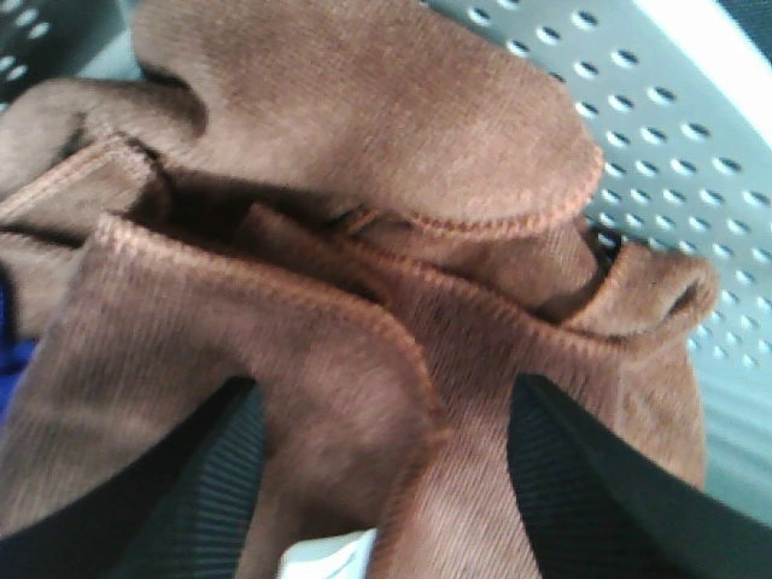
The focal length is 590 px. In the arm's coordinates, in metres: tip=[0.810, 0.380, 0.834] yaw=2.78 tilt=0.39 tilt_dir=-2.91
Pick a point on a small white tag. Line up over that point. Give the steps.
Small white tag: at (327, 559)
Where the gripper would land: (379, 415)
Error right in the image: about -0.013 m
Error up in the image: about -0.025 m
Image right, in the arm's axes = (cos(yaw), sin(yaw)) = (cos(2.78), sin(2.78)) = (-0.935, 0.354)
Image up, in the arm's axes = (-sin(yaw), cos(yaw)) = (-0.354, -0.935)
Move = error right * image right + error up * image up = -0.013 * (-0.935, 0.354) + (-0.025) * (-0.354, -0.935) = (0.021, 0.019) m
Goal = tip + move = (0.810, 0.380) + (0.021, 0.019) = (0.831, 0.399) m
Length of the move = sqrt(0.021^2 + 0.019^2) = 0.028 m
Lined up to begin with (within 0.02 m)? 0.028 >= 0.02, so no
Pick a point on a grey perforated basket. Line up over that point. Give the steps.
Grey perforated basket: at (676, 181)
Where the gripper would land: (379, 415)
Error right in the image: about 0.063 m
Error up in the image: about 0.047 m
Image right, in the arm's axes = (cos(yaw), sin(yaw)) = (cos(2.78), sin(2.78)) = (-0.935, 0.354)
Image up, in the arm's axes = (-sin(yaw), cos(yaw)) = (-0.354, -0.935)
Move = error right * image right + error up * image up = 0.063 * (-0.935, 0.354) + 0.047 * (-0.354, -0.935) = (-0.076, -0.022) m
Goal = tip + move = (0.810, 0.380) + (-0.076, -0.022) = (0.734, 0.358) m
Length of the move = sqrt((-0.076)^2 + (-0.022)^2) = 0.079 m
Lined up to begin with (within 0.02 m)? 0.079 >= 0.02, so no
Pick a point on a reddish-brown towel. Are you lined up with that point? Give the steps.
Reddish-brown towel: at (363, 241)
Where the gripper would land: (379, 415)
Error right in the image: about 0.005 m (as if seen from straight overhead; perspective puts the point's pixel left of the landing spot)
Error up in the image: about 0.032 m
Image right, in the arm's axes = (cos(yaw), sin(yaw)) = (cos(2.78), sin(2.78)) = (-0.935, 0.354)
Image up, in the arm's axes = (-sin(yaw), cos(yaw)) = (-0.354, -0.935)
Move = error right * image right + error up * image up = 0.005 * (-0.935, 0.354) + 0.032 * (-0.354, -0.935) = (-0.016, -0.028) m
Goal = tip + move = (0.810, 0.380) + (-0.016, -0.028) = (0.794, 0.352) m
Length of the move = sqrt((-0.016)^2 + (-0.028)^2) = 0.032 m
Lined up (within 0.02 m)? 0.032 >= 0.02, so no
